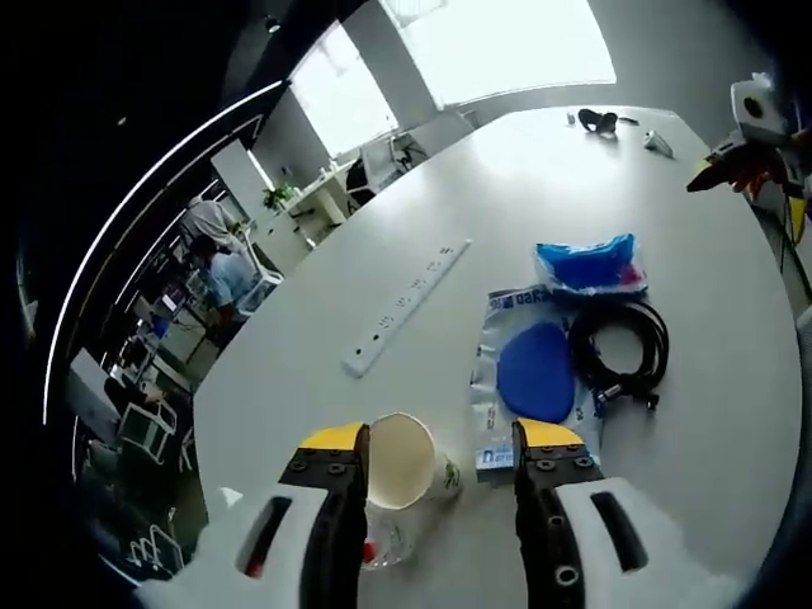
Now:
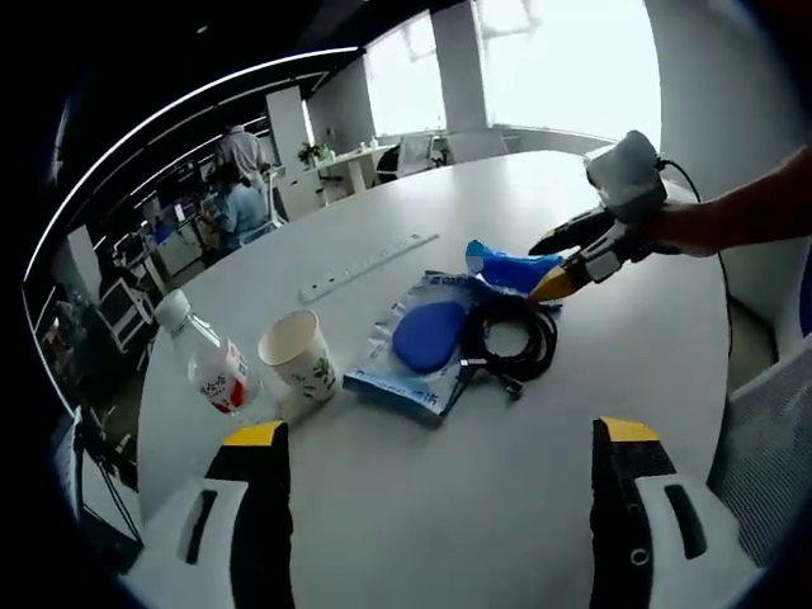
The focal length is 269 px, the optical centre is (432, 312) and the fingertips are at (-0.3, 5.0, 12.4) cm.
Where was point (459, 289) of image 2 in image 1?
[539, 304]
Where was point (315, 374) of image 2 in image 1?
[445, 486]
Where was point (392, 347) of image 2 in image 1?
[504, 404]
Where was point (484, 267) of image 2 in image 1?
[555, 270]
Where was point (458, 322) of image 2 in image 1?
[563, 347]
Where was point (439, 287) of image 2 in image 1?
[515, 309]
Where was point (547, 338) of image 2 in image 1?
[659, 331]
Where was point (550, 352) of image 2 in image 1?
[665, 346]
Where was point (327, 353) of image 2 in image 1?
[440, 447]
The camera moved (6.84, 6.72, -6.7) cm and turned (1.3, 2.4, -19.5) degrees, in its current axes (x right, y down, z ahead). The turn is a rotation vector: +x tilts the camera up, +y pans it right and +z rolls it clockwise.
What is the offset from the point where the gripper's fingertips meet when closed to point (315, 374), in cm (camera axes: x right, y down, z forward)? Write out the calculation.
In image 1: (445, 486)
Lens distortion: too large to triangulate
Depth by eye ≈ 23.2 cm
Right of the camera ≈ -11.1 cm
Down from the camera ≈ 5.9 cm
From the fingertips = (right, down, depth) - fingertips = (-11.1, 5.9, 23.2) - (-0.3, 5.0, 12.4) = (-10.8, 0.9, 10.8) cm
Between the fingers? no
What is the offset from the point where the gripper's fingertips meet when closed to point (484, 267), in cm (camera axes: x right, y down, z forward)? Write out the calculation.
In image 1: (555, 270)
Lens distortion: too large to triangulate
Depth by eye ≈ 34.6 cm
Right of the camera ≈ 6.8 cm
Down from the camera ≈ -5.9 cm
From the fingertips = (right, down, depth) - fingertips = (6.8, -5.9, 34.6) - (-0.3, 5.0, 12.4) = (7.1, -10.9, 22.2) cm
Between the fingers? no
